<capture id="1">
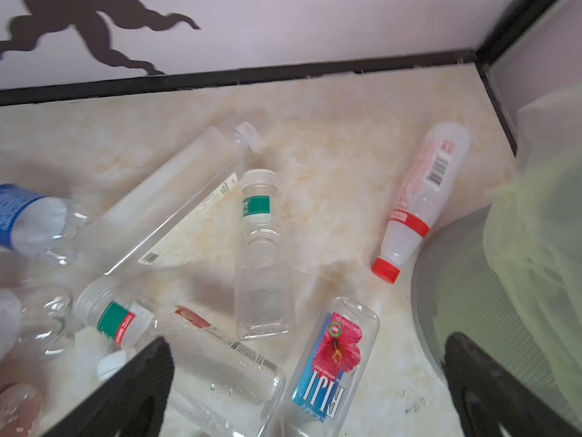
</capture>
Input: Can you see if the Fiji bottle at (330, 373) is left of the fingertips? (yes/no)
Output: no
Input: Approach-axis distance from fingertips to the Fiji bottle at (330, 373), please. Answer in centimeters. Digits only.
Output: 10
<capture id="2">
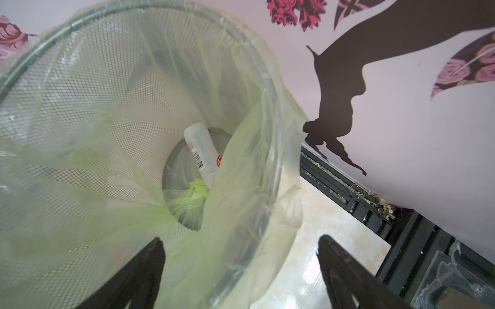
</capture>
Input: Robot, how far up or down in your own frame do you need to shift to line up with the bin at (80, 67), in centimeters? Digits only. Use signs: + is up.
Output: +7
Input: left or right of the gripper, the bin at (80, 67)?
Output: left
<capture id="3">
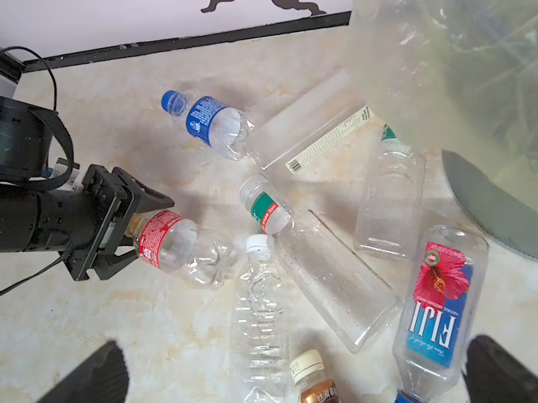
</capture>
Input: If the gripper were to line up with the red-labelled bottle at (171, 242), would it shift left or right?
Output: left
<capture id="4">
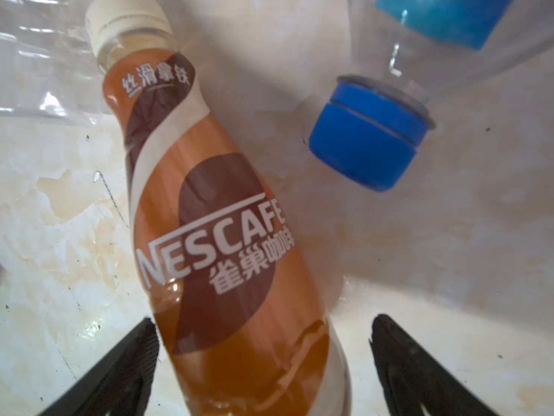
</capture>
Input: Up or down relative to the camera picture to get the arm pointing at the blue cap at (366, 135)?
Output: up
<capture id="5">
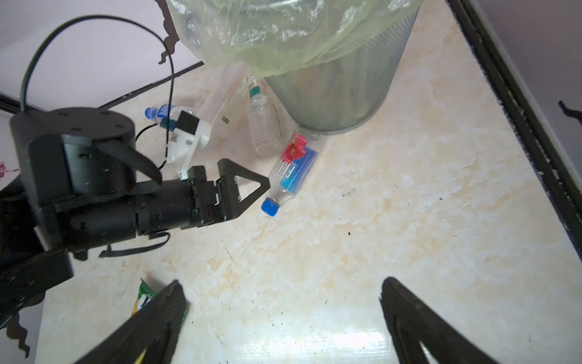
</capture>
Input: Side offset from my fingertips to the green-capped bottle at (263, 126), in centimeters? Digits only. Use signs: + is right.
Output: -3
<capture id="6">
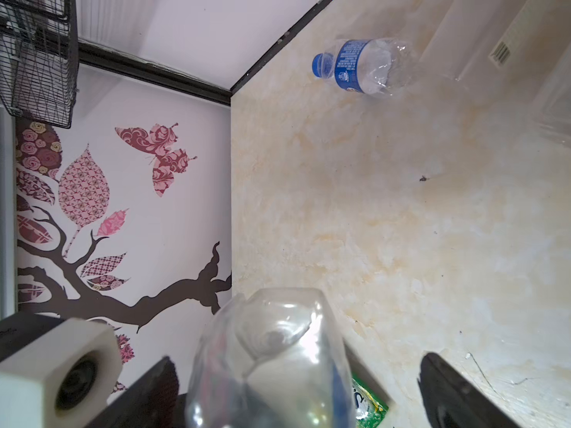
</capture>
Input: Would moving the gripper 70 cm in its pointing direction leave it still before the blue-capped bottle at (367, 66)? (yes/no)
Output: no
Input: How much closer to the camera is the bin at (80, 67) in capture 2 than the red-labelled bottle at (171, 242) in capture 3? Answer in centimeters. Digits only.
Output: 19
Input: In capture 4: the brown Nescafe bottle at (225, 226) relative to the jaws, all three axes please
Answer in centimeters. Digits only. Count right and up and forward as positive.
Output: -1, +4, +0
